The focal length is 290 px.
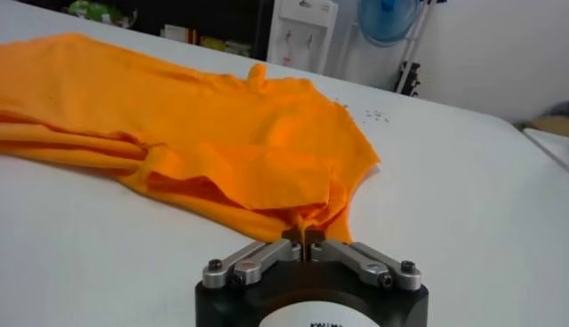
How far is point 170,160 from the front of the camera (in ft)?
0.876

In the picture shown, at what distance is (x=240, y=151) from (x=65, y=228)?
150 mm

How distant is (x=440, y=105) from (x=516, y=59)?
5.062ft

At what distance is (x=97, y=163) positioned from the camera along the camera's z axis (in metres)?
0.254

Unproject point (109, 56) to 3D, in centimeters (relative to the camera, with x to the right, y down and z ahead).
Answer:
(-24.6, -15.0, 39.9)

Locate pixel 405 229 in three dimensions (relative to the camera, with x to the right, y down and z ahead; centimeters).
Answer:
(10.4, 5.7, 25.5)

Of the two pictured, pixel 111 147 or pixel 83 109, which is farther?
pixel 83 109

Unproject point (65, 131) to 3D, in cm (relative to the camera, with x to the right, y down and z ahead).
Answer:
(-20.5, -3.1, 26.6)

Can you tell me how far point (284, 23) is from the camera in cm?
137.7

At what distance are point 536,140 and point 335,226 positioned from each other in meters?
0.476

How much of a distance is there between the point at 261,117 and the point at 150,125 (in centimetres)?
12.6

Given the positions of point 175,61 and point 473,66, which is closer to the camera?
point 175,61

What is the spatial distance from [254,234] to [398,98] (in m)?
0.453

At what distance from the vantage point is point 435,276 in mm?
217

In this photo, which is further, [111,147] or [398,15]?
[398,15]

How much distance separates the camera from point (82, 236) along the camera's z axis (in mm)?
190

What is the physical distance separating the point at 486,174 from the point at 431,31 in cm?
158.6

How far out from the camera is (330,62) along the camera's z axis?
1682 mm

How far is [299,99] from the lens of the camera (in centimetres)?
42.5

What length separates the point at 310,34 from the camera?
1.401 meters

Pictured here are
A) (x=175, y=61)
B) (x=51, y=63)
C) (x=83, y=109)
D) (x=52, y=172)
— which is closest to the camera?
(x=52, y=172)

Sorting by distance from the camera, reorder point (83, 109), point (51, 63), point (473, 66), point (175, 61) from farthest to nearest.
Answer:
point (473, 66) > point (175, 61) > point (51, 63) > point (83, 109)

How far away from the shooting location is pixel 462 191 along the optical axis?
32.6 cm
